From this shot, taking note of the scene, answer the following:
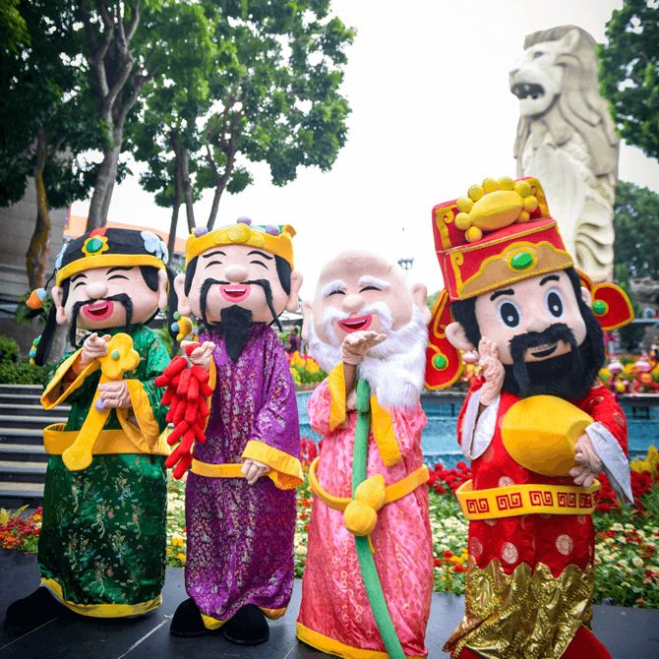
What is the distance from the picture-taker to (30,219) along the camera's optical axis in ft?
46.4

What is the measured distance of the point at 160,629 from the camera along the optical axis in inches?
104

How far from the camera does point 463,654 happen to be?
2.14 m

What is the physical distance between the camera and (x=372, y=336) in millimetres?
2281

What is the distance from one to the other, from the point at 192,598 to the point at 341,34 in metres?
16.6

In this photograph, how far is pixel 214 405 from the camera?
274cm

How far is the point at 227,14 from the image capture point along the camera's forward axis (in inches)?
563

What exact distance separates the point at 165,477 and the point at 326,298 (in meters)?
1.34

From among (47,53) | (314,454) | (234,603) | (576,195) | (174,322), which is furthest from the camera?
(576,195)

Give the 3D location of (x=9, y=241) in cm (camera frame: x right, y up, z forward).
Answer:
(-832, 229, 1379)

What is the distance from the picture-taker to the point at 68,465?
2631 millimetres

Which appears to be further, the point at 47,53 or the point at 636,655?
the point at 47,53

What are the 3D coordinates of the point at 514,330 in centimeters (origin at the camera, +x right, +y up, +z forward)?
(76, -1, 219)

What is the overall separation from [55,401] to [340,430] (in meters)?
1.54

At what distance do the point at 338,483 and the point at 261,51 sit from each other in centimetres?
1535

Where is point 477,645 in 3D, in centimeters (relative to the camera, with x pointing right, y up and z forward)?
(59, -125, 210)

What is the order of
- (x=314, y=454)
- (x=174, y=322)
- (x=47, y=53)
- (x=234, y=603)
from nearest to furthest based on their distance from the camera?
(x=234, y=603)
(x=174, y=322)
(x=314, y=454)
(x=47, y=53)

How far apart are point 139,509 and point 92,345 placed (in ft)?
2.82

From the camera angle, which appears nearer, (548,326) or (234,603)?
(548,326)

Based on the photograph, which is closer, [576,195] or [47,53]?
[47,53]

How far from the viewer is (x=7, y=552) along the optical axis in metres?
3.72

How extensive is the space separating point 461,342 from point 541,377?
0.38 m

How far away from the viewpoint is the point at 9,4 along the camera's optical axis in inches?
286
